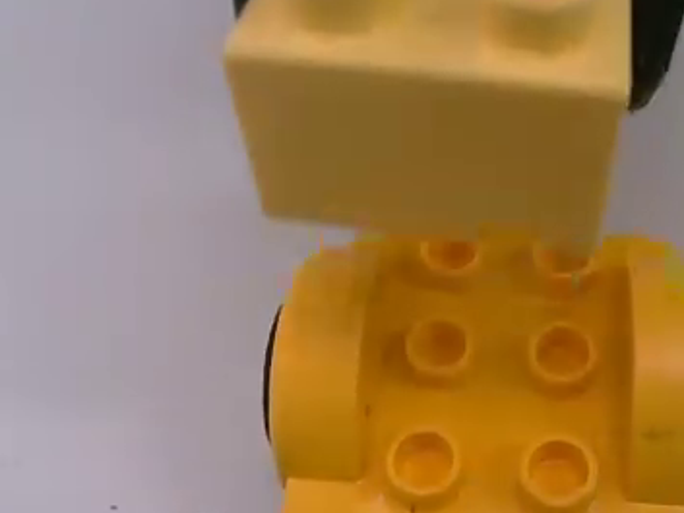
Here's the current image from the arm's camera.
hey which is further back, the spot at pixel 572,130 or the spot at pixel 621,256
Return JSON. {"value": "spot at pixel 621,256"}
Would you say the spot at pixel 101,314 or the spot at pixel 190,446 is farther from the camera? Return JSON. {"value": "spot at pixel 101,314"}
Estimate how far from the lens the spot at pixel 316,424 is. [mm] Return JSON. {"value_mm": 87}
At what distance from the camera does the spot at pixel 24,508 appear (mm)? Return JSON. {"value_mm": 126}
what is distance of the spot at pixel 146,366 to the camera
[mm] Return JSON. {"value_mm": 138}
